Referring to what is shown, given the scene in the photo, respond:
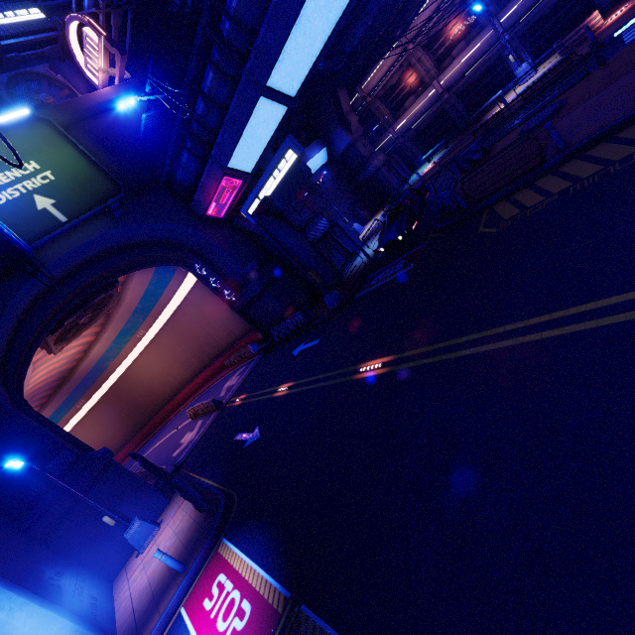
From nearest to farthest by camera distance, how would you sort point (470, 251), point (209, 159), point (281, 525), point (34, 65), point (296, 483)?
point (281, 525)
point (296, 483)
point (470, 251)
point (209, 159)
point (34, 65)

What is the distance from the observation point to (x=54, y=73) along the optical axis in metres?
20.6

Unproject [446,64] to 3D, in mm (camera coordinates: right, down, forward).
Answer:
(10520, -20517, 25797)

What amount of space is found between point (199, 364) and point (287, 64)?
29.7 m

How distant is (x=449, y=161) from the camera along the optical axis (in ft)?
76.2

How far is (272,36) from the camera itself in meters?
11.5

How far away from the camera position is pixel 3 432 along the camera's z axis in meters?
13.2

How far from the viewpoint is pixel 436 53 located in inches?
1015

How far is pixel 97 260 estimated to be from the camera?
19.2 metres

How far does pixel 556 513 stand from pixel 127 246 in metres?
23.3

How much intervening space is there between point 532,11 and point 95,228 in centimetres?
3106

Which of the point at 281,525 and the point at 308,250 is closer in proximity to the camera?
the point at 281,525

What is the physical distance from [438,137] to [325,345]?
84.8ft

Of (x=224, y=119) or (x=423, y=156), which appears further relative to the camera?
(x=423, y=156)

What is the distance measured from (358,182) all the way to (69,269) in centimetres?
2510

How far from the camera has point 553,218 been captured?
868 centimetres

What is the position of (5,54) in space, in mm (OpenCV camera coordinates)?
(-19119, -16140, 19453)

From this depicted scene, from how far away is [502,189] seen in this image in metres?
12.2

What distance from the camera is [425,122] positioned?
2938 centimetres

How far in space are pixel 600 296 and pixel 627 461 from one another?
3.22m

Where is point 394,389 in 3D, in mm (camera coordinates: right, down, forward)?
(2066, 1933, 8531)

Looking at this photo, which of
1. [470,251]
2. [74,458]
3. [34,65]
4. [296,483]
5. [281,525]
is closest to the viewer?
[281,525]
